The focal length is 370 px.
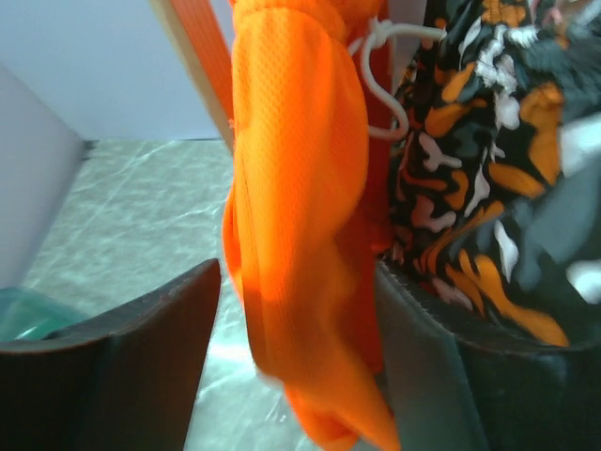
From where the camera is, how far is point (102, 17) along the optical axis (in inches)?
20.83

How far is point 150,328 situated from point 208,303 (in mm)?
47

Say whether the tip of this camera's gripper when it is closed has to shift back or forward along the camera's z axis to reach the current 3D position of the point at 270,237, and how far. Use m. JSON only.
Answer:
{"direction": "back", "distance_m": 0.030}

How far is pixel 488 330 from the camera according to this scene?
3.15 inches

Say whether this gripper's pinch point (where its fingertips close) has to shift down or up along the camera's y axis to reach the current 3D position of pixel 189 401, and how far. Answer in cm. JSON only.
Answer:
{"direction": "down", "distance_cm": 3.7}

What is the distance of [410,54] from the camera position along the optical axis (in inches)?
20.25

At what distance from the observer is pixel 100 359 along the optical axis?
6.6 centimetres

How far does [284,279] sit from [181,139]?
0.70m

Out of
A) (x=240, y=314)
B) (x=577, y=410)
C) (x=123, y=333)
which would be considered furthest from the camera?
(x=240, y=314)

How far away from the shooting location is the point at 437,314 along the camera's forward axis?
0.294ft

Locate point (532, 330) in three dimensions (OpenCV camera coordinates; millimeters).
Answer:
(86, 41, 140)

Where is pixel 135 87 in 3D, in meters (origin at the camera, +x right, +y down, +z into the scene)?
(-0.304, -0.240, 0.647)

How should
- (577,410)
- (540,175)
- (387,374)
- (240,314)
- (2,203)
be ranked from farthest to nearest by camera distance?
(2,203) → (240,314) → (540,175) → (387,374) → (577,410)

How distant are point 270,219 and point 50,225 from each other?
783 mm

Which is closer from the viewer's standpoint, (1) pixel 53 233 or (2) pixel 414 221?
(2) pixel 414 221

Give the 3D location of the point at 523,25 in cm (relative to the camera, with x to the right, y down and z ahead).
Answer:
(14.1, -12.9, 23.7)

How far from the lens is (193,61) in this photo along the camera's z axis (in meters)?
0.26

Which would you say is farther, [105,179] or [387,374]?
[105,179]

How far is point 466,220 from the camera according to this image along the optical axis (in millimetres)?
280

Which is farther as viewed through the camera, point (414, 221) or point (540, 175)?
point (414, 221)

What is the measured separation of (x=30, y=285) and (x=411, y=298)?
764 mm

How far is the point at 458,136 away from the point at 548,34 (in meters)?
0.10

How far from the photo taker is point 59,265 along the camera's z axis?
65.8 centimetres

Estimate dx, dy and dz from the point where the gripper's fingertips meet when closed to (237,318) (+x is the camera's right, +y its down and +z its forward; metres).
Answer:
(-0.102, 0.125, 0.409)

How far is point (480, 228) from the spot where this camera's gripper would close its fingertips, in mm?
100

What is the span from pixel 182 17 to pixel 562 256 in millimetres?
247

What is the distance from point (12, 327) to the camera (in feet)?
2.00
